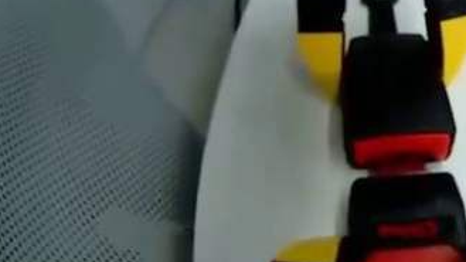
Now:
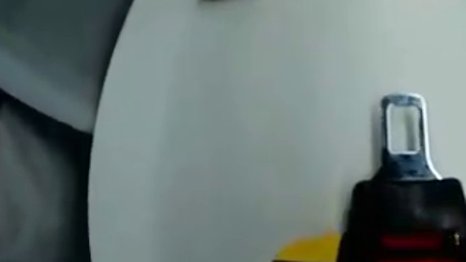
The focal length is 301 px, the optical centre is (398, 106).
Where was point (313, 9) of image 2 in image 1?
out of view
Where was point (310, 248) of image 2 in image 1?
on the gripper
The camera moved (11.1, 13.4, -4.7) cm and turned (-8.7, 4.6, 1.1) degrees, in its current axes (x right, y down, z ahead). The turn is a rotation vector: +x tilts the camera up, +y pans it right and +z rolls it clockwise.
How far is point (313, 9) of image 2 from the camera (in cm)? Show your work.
Match in image 1: out of view, so can't triangulate
Depth by eye ≈ 18.0 cm
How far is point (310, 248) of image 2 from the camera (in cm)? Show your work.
Match in image 1: it moves with the camera, so can't triangulate
Depth by eye ≈ 9.0 cm
